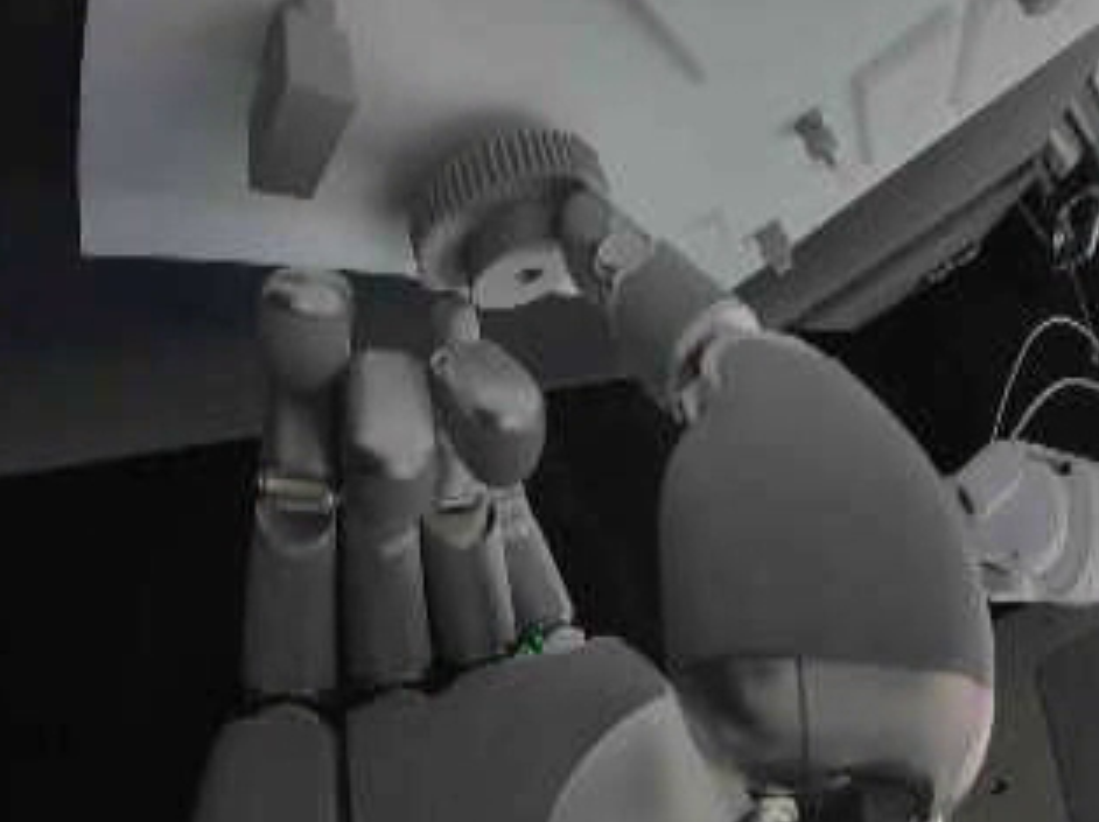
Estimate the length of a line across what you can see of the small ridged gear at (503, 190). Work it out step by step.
Actual size ~ 5.0 cm
Edge pixels: (413, 252), (578, 140)
Apparent size = sqrt((578 - 413)**2 + (252 - 140)**2) = 199 px
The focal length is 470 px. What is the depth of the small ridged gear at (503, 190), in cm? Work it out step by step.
Distance = focal length * actual size / apparent size = 470 * 5.0 / 199 = 11.8 cm
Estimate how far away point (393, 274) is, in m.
0.168
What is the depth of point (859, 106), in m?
0.186
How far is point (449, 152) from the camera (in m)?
0.123
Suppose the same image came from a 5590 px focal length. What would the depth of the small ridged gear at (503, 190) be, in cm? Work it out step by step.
Distance = focal length * actual size / apparent size = 5590 * 5.0 / 199 = 140.5 cm
